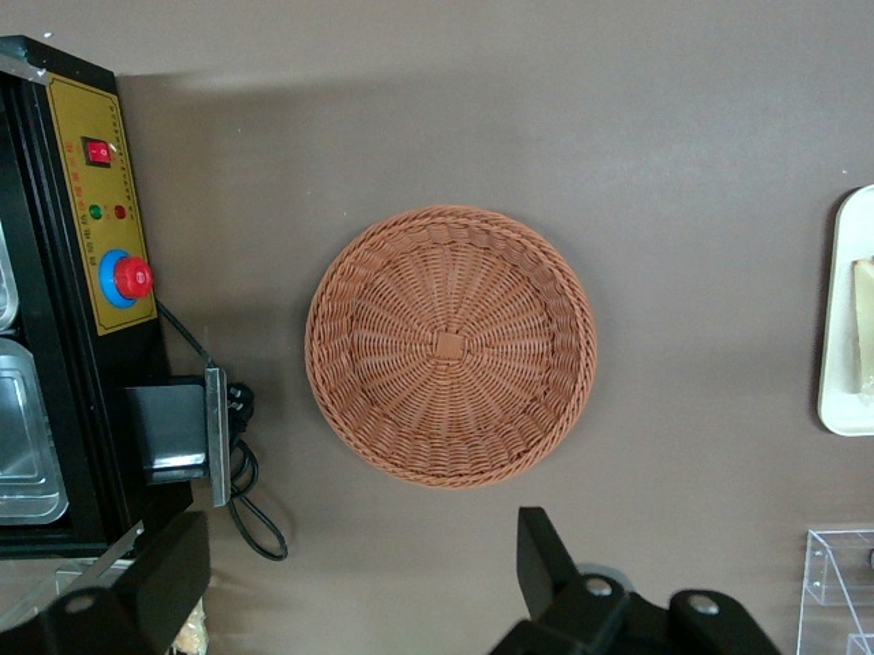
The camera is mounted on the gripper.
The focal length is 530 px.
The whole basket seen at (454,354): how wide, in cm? About 29.1cm.
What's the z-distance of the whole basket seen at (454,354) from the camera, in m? About 0.574m.
